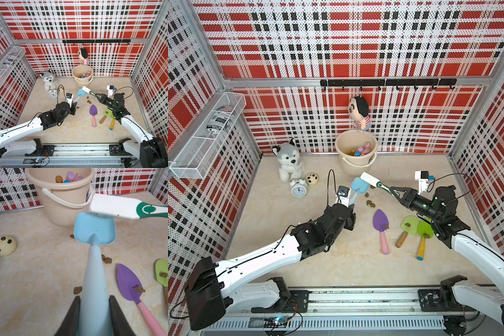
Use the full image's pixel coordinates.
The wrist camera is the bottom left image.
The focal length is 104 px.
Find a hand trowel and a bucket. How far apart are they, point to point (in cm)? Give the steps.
Hand trowel: at (95, 228), depth ≈ 17.3 cm
Bucket: at (56, 204), depth ≈ 32.9 cm
Gap across the image ≈ 15.1 cm
Depth gap = 32.9 - 17.3 = 15.6 cm
Straight-line distance = √(gap across the image² + depth gap²) = √(15.1² + 15.6²) = 21.7 cm
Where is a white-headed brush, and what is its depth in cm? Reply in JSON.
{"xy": [114, 206], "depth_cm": 17.6}
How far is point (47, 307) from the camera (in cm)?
27.3
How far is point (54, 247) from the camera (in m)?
0.381
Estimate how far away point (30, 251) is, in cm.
36.3
